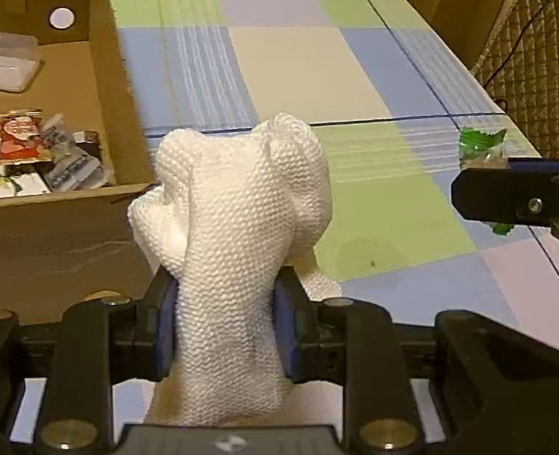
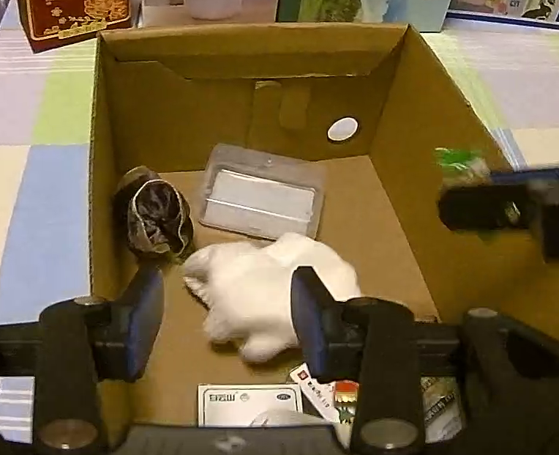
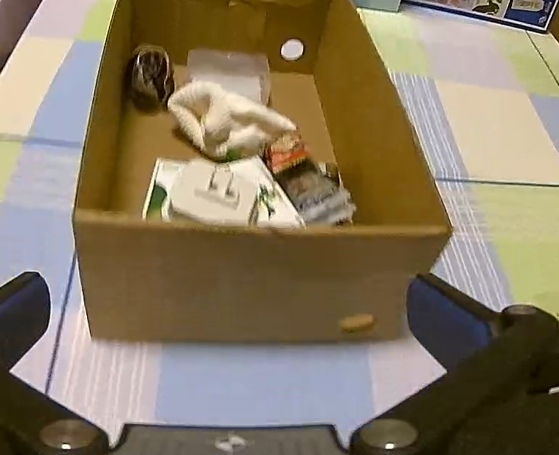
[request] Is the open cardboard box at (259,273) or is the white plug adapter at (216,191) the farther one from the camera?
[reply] The white plug adapter lies farther out.
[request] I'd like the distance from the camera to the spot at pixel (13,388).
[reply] The spot at pixel (13,388) sits about 7 cm away.
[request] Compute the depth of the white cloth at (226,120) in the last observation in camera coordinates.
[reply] Its depth is about 46 cm.
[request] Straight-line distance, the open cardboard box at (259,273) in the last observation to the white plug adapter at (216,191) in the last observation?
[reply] Roughly 9 cm in a straight line.
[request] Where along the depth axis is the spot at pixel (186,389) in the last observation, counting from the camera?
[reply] Around 35 cm.
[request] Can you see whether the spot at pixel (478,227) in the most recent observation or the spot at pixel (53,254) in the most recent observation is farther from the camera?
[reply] The more distant is the spot at pixel (478,227) in the most recent observation.
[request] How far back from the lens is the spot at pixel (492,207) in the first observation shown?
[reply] Maybe 17 cm.
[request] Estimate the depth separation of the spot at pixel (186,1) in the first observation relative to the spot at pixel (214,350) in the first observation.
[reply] That's about 50 cm.
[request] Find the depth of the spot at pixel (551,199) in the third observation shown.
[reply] The spot at pixel (551,199) in the third observation shown sits about 55 cm away.
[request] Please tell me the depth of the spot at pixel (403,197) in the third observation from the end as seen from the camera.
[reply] About 49 cm from the camera.
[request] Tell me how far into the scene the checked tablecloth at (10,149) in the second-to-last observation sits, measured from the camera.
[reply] The camera is 40 cm from the checked tablecloth at (10,149) in the second-to-last observation.
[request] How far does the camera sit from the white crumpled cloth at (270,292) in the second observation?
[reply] The depth is 30 cm.
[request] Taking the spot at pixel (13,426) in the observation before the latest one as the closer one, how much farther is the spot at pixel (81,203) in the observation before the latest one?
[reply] Just about 11 cm.
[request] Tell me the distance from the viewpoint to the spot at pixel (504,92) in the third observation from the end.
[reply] That's 107 cm.
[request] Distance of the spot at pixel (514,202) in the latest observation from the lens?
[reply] About 53 cm.
